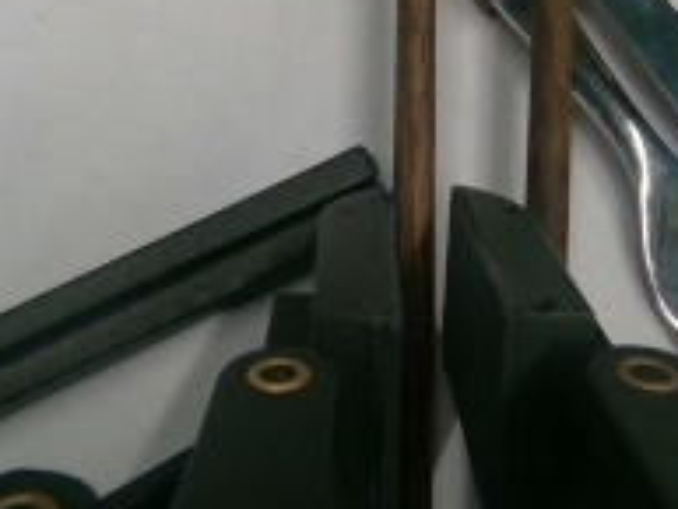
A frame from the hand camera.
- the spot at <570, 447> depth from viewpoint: 72 millimetres
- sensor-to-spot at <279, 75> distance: 128 millimetres
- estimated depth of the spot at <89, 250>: 114 millimetres
